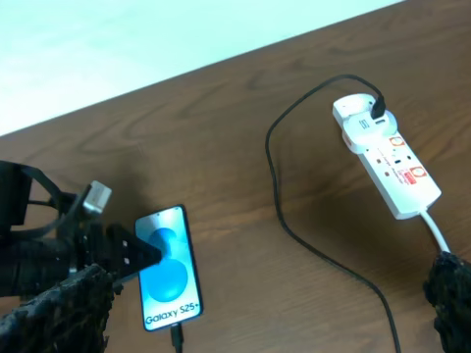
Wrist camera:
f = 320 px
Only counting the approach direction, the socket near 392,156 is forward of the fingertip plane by 0.339 m.
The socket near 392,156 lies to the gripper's right.
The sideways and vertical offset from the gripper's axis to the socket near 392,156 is 0.180 m to the right and 0.087 m down.
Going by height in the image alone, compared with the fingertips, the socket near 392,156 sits higher.
